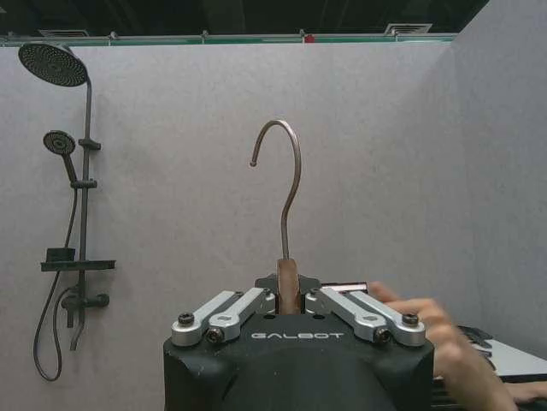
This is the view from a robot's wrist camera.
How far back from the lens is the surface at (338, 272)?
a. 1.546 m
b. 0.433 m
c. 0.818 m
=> a
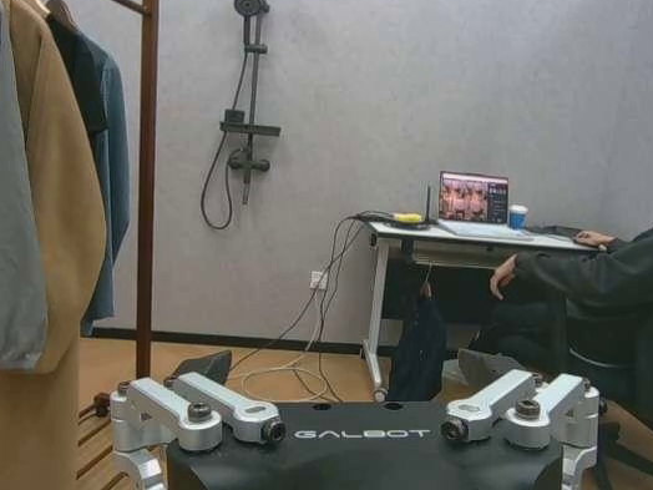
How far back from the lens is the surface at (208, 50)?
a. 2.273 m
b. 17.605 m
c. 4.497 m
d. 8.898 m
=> a
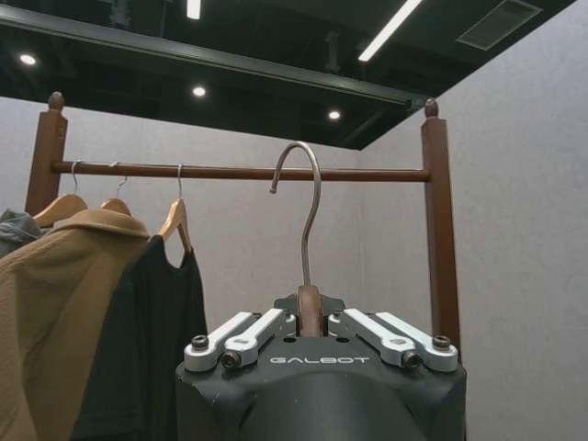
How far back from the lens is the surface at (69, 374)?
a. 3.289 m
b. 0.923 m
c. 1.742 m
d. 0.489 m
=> d
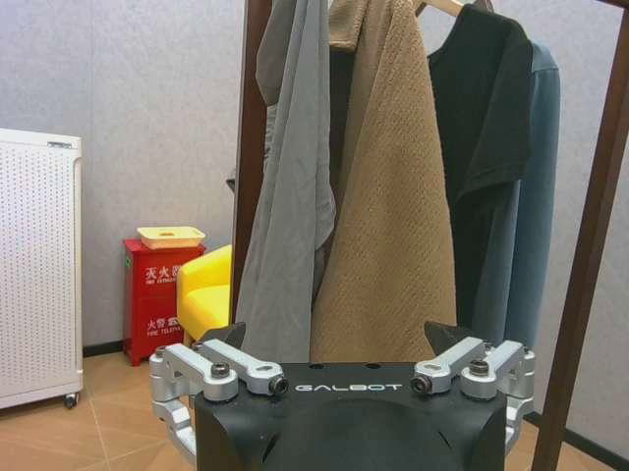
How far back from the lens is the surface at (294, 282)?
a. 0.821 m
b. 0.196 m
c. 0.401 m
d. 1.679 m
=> c
